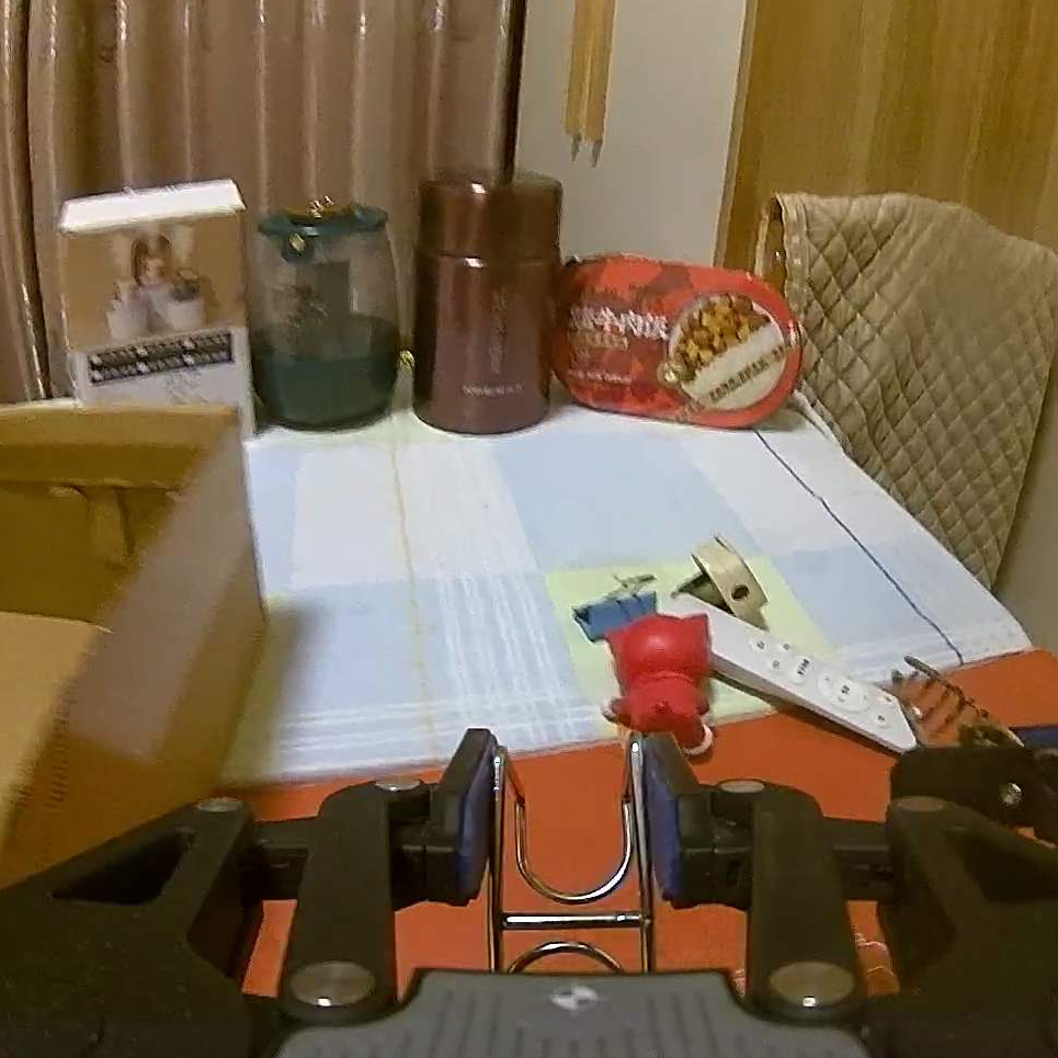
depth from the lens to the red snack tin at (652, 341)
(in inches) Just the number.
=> 25.6
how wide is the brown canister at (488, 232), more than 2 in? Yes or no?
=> yes
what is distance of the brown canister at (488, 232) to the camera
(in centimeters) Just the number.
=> 55.1
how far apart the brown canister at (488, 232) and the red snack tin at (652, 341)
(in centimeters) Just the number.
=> 16.9
